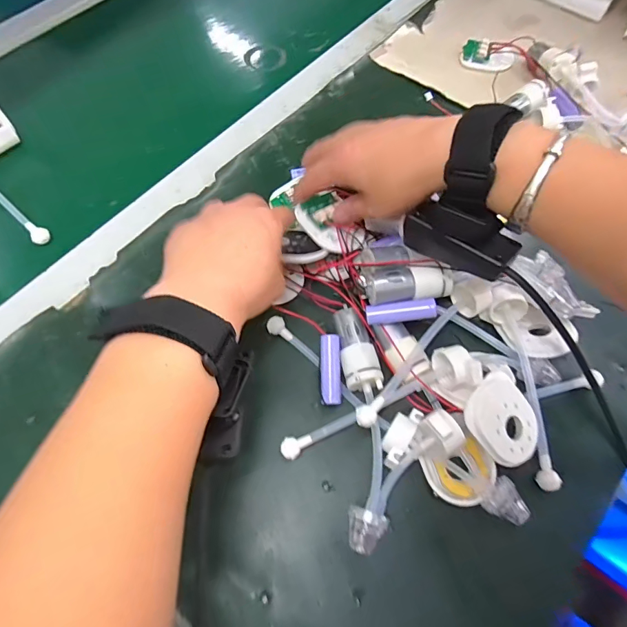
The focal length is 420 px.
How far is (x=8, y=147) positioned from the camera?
42.4 cm

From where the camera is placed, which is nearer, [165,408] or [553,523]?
[165,408]

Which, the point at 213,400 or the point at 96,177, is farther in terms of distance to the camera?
the point at 96,177

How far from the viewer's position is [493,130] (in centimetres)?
22.6

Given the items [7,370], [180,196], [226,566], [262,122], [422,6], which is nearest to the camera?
[226,566]

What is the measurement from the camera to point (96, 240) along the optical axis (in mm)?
376

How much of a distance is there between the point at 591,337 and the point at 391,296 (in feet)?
0.552

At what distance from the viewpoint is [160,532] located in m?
0.164

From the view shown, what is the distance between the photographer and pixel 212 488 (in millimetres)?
281

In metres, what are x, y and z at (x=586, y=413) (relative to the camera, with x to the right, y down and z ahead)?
(0.198, 0.072, 0.304)

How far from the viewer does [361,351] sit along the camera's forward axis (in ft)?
0.987

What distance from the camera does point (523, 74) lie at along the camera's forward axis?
1.540ft

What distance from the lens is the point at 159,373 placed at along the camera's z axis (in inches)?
7.24

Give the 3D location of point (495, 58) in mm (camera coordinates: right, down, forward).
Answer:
(204, -286, 472)

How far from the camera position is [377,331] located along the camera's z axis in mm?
319

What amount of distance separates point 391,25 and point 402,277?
38.3 cm

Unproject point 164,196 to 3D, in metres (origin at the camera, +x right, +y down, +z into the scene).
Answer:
(-0.139, -0.109, 0.394)

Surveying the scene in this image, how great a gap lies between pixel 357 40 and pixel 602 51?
0.288 metres

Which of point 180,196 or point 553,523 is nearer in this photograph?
point 553,523

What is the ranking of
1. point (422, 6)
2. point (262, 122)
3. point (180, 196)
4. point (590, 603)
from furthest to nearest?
point (590, 603), point (422, 6), point (262, 122), point (180, 196)

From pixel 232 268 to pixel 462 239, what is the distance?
0.140 meters

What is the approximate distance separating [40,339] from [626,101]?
611mm

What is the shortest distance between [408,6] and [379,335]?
44.6 cm
